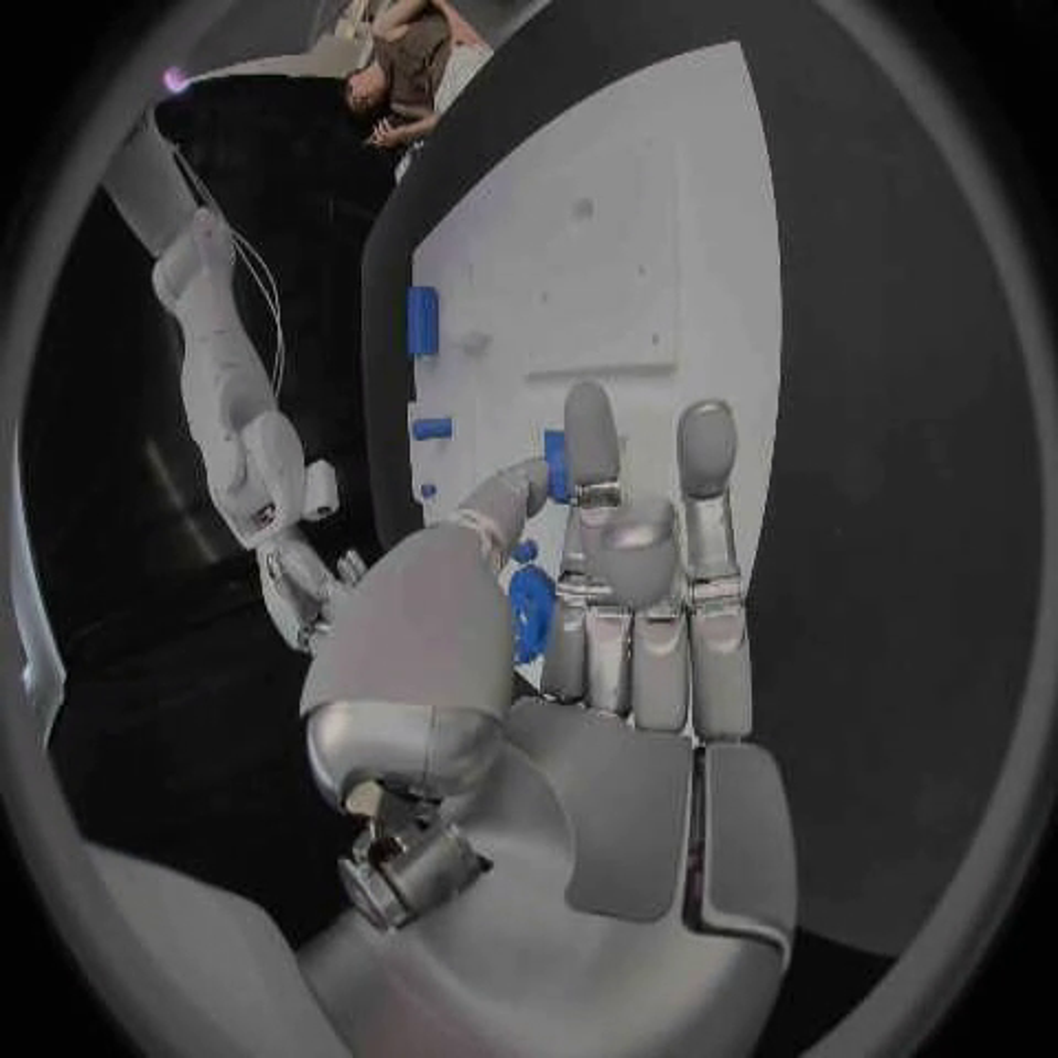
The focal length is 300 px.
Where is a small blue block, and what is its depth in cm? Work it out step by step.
Position in the image: (424, 309)
Opposite edges: (423, 287), (423, 358)
Span in pixels = 358 - 287 = 71 px
True span ≈ 6.5 cm
Depth = focal length * true span / span in pixels = 300 * 6.5 / 71 = 27.5 cm
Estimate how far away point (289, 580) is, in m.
0.248
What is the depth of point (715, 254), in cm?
10.7
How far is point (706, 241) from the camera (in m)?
0.108
